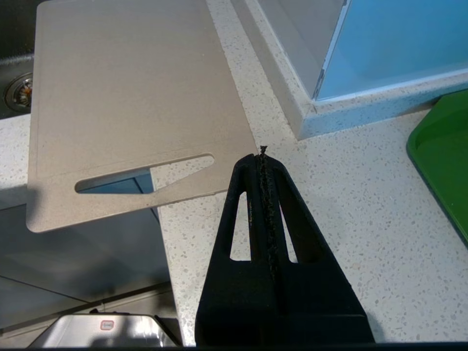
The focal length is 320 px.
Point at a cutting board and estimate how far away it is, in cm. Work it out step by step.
Pixel: (137, 108)
Edge pixels: (31, 116), (244, 116)
Span in the image = 244 - 31 = 213 px
Real span ≈ 26.3 cm
Distance = focal length × real span / span in the image = 320 × 26.3 / 213 = 39.5 cm
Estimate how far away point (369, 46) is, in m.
0.29
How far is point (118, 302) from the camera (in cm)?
111.4
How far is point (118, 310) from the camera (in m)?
1.10
